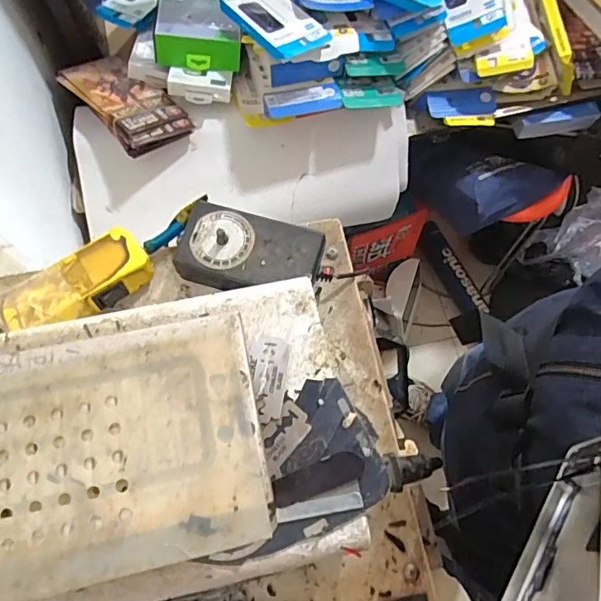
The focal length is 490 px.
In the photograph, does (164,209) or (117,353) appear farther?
(164,209)

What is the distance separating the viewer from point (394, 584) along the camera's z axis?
0.285 meters

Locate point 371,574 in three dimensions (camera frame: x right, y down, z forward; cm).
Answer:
(4.1, 15.9, 28.7)

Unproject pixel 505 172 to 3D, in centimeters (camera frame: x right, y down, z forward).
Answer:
(43.1, -26.9, 103.7)

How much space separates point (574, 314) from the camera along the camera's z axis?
356 millimetres

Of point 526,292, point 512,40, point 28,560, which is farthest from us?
point 526,292

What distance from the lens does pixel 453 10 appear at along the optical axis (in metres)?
0.835

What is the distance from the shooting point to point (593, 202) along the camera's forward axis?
1.456 metres

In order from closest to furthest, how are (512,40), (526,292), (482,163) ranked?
(512,40)
(482,163)
(526,292)

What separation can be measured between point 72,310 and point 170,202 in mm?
616

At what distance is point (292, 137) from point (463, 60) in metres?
0.319

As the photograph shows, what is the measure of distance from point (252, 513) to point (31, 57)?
877 millimetres

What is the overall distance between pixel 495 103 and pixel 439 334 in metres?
0.684

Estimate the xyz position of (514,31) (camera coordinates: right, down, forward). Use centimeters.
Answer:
(36.8, -46.1, 84.7)

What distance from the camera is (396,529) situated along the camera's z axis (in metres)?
0.295

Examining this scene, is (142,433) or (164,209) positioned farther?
(164,209)

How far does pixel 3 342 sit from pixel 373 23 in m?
0.802

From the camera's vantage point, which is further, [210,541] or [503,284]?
[503,284]

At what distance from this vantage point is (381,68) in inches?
32.69

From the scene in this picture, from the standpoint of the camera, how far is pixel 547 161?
3.473ft

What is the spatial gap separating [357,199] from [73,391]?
2.631 ft

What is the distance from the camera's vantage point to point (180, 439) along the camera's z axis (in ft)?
0.600

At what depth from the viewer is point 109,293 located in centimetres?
31.4
